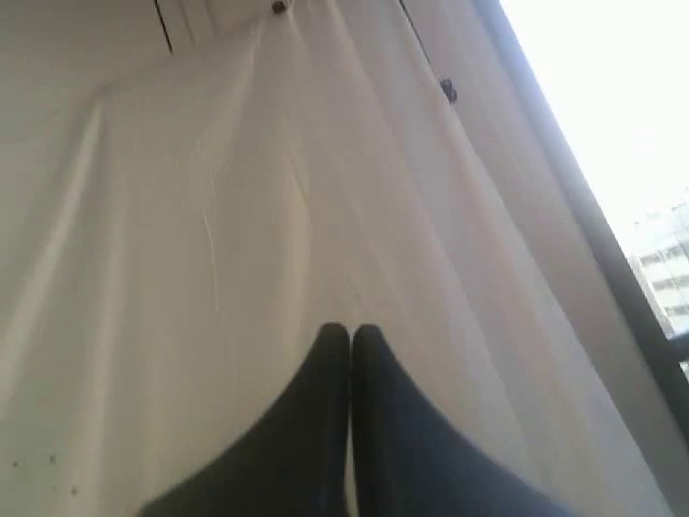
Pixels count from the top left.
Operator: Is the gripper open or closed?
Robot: The gripper looks closed, or very nearly so.
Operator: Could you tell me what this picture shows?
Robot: A large pale sheet hangs in folds behind dark gripper fingers, with a bright window and a building visible at the right.
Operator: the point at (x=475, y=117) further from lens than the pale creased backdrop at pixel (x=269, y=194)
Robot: yes
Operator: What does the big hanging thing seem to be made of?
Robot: Thin, pale fabric
